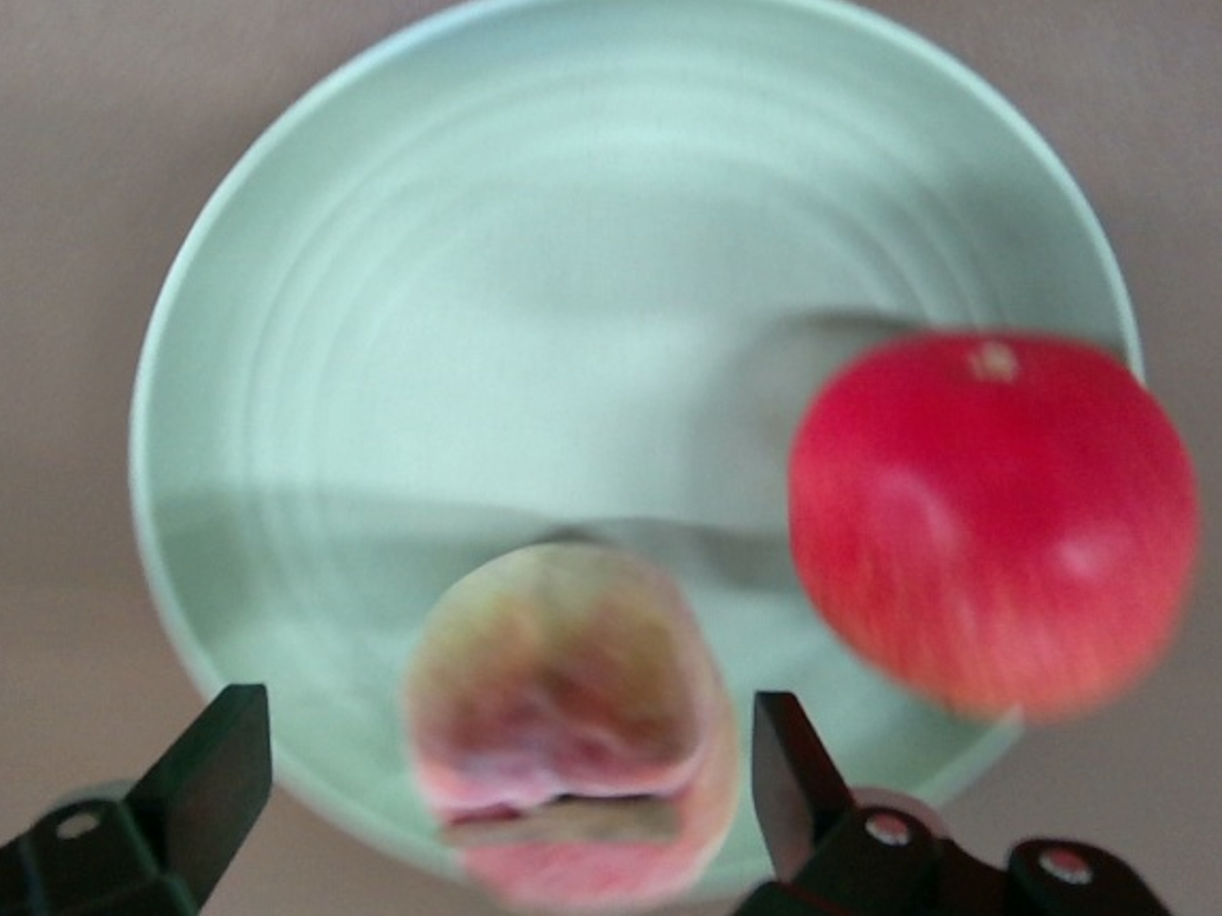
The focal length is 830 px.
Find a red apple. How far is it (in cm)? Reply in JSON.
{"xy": [993, 515], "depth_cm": 14.1}
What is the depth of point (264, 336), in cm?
18.6
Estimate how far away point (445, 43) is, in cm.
15.7
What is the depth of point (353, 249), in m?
0.186
